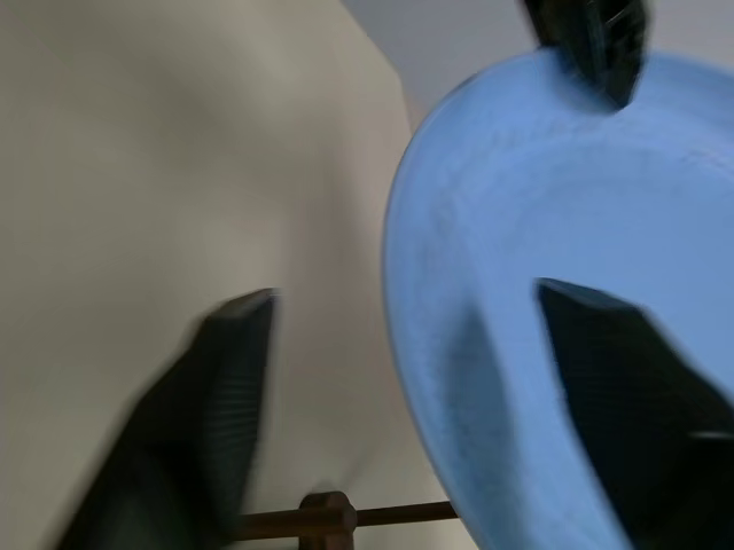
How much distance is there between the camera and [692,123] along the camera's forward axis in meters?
0.172

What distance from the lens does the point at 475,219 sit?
0.423 feet

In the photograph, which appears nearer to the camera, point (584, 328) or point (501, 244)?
point (584, 328)

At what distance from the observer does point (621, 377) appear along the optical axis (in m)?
0.072

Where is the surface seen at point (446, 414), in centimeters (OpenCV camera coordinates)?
(1.8, 3.0, 9.7)

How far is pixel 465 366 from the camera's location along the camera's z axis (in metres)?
0.108

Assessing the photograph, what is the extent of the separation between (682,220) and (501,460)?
11.6 centimetres

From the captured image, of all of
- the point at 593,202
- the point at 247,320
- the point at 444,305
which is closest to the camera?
the point at 247,320

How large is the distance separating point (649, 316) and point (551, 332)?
0.066 feet

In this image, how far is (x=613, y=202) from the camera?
0.512 ft

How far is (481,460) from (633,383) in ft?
0.129

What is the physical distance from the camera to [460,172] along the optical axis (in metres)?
0.136

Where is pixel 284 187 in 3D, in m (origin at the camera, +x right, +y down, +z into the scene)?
(-0.054, -0.061, 0.318)

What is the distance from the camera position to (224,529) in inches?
2.73

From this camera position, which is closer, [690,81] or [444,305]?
[444,305]

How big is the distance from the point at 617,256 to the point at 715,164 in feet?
0.195

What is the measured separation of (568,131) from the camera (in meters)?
0.166

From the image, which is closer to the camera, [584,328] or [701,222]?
[584,328]

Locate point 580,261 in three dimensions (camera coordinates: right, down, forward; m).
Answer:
(0.068, -0.004, 0.139)

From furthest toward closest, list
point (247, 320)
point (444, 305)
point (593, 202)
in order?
point (593, 202)
point (444, 305)
point (247, 320)

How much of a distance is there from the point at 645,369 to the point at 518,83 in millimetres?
118

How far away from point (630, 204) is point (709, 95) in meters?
0.065

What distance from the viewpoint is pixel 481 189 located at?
0.457 feet
